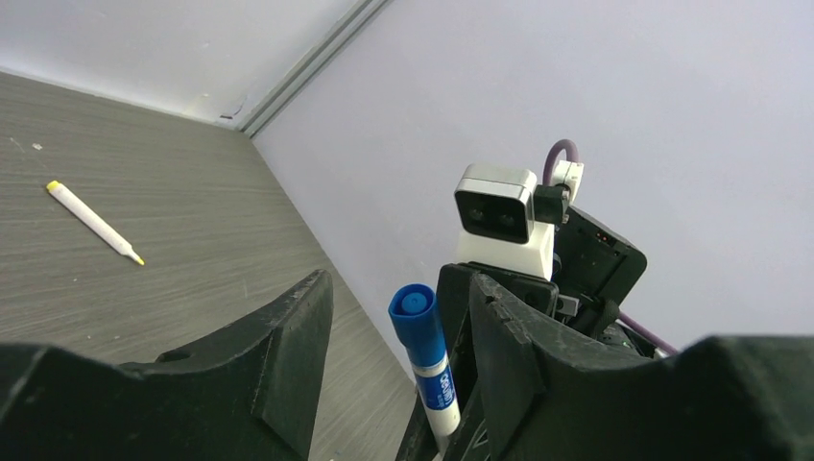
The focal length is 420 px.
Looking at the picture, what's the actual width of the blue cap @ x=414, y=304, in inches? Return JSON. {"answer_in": 0.6}
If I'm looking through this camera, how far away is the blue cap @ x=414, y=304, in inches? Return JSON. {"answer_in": 5.5}
